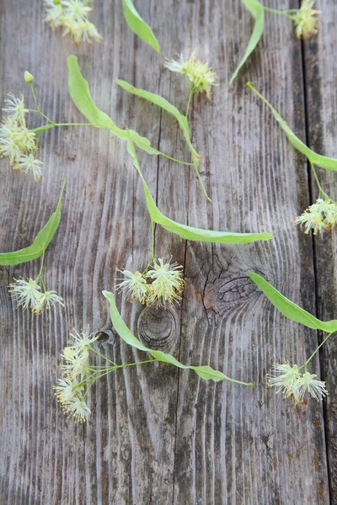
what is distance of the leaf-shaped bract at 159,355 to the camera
approx. 351 millimeters
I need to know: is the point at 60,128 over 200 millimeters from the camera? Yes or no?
yes
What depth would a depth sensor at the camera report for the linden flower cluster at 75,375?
approx. 352 millimeters
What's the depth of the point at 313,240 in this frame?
approx. 384 millimeters
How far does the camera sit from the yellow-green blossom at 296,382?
approx. 348 millimeters
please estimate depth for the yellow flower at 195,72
approx. 392 millimeters
